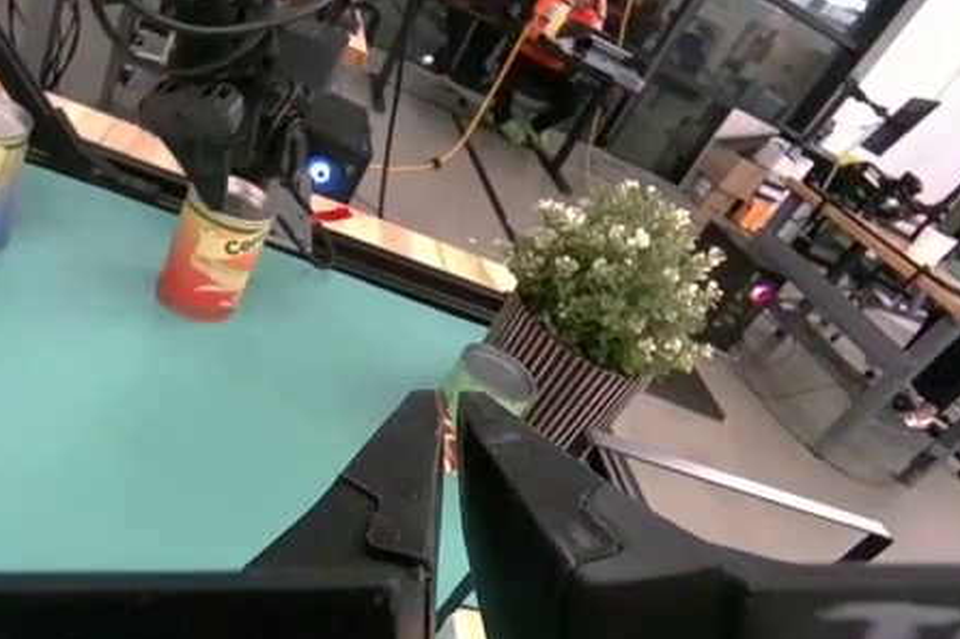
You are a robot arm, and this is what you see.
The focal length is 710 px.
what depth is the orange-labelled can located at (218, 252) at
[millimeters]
522 millimeters
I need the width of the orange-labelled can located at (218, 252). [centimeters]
6.4 centimeters
